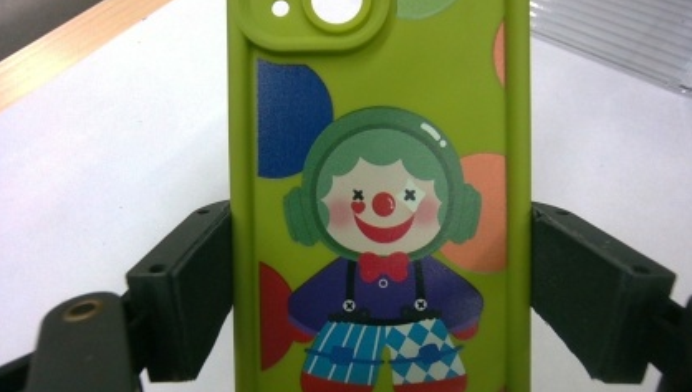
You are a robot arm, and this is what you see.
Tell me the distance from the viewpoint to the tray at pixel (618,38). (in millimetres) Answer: The depth is 238 mm.
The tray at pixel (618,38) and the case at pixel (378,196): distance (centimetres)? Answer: Approximately 26.1 cm.
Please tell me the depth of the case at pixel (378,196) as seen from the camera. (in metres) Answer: It's roughly 0.077 m from the lens.
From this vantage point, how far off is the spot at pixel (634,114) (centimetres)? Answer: Around 21.2 cm.
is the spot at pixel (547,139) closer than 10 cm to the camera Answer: Nope.
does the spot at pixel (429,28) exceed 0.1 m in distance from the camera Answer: Nope.
